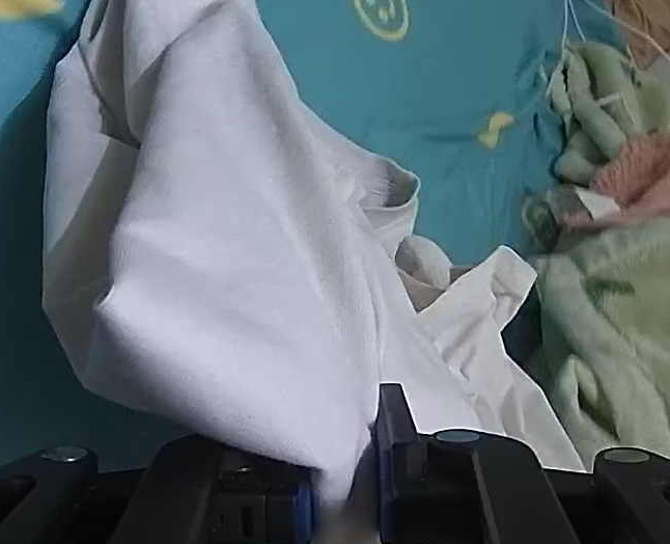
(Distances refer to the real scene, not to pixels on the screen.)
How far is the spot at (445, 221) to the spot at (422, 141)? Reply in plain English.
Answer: 0.07 m or so.
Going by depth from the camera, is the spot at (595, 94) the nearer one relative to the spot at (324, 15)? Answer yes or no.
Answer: No
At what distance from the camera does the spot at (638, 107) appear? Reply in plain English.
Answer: Depth: 0.98 m.
